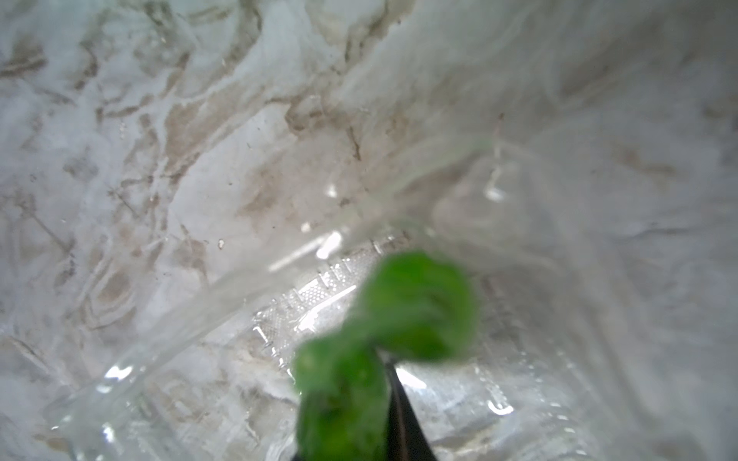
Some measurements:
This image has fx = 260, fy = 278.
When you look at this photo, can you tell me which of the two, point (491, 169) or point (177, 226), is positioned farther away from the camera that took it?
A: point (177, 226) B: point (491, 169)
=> A
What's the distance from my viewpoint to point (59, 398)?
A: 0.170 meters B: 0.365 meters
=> A
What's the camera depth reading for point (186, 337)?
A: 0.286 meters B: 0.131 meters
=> B
